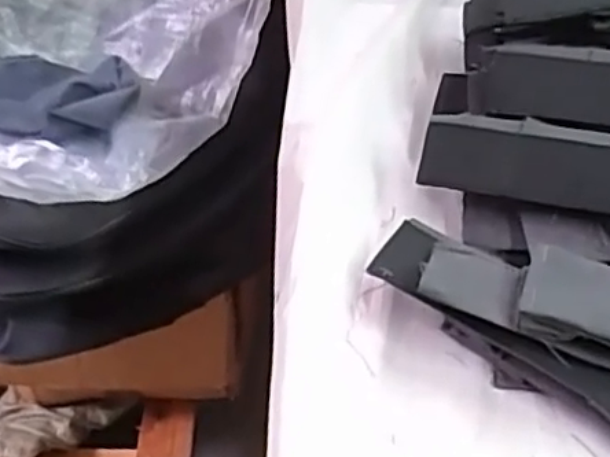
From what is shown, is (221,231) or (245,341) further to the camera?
(245,341)

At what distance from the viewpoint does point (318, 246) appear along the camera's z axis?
47.0 cm

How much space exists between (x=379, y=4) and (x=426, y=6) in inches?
1.56

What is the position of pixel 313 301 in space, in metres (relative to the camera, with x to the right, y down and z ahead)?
(0.005, 0.039, 0.440)

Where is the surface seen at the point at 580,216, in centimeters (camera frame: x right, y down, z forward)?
(15.0, -0.7, 43.9)

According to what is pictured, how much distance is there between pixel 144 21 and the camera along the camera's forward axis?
99.1cm

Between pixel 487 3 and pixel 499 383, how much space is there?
0.836 ft

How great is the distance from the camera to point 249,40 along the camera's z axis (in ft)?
3.166

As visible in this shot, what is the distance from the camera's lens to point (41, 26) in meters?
1.008

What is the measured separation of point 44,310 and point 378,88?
477 mm

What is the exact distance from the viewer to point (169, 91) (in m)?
0.985

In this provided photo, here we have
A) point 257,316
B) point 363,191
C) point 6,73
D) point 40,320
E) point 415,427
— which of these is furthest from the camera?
point 257,316

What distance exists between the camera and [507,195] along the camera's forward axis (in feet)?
1.472

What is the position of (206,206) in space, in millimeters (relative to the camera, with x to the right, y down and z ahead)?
(-110, -25, 940)

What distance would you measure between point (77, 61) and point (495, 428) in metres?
0.779

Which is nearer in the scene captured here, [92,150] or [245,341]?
[92,150]

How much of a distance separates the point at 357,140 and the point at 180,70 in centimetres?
49.2

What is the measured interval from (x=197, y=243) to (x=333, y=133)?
16.27 inches

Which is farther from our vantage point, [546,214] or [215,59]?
[215,59]

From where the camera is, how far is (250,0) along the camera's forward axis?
3.090ft

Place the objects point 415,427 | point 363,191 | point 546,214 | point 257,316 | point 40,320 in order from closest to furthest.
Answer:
1. point 415,427
2. point 546,214
3. point 363,191
4. point 40,320
5. point 257,316

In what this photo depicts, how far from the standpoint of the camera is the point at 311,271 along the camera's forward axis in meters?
0.456

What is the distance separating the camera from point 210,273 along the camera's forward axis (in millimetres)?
915
